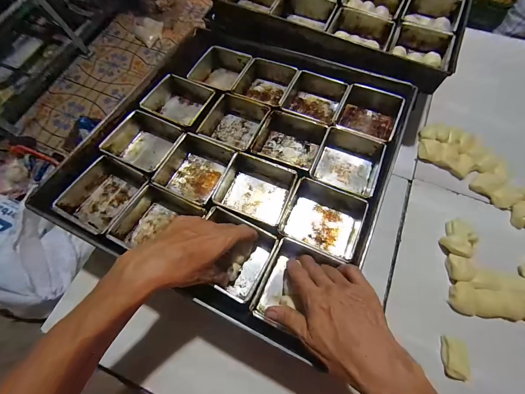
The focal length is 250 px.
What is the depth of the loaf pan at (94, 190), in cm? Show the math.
Opposite edges: (124, 164), (74, 223)
Real span: about 12.6 cm
Span in the image = sqrt((124 - 74)^2 + (223 - 164)^2) = 77 px
Depth = focal length * real span / span in the image = 250 * 12.6 / 77 = 40.9 cm
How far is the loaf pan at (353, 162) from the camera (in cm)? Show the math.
Opposite edges: (321, 151), (379, 172)
Real span: about 10.5 cm
Span in the image = sqrt((379 - 321)^2 + (172 - 151)^2) = 62 px
Depth = focal length * real span / span in the image = 250 * 10.5 / 62 = 42.3 cm
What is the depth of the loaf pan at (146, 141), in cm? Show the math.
Opposite edges: (99, 148), (183, 132)
Real span: about 15.4 cm
Span in the image = sqrt((183 - 99)^2 + (148 - 132)^2) = 86 px
Depth = focal length * real span / span in the image = 250 * 15.4 / 86 = 44.8 cm
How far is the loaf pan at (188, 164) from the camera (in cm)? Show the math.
Opposite edges: (208, 140), (177, 195)
Real span: about 10.8 cm
Span in the image = sqrt((208 - 177)^2 + (195 - 140)^2) = 63 px
Depth = focal length * real span / span in the image = 250 * 10.8 / 63 = 42.9 cm
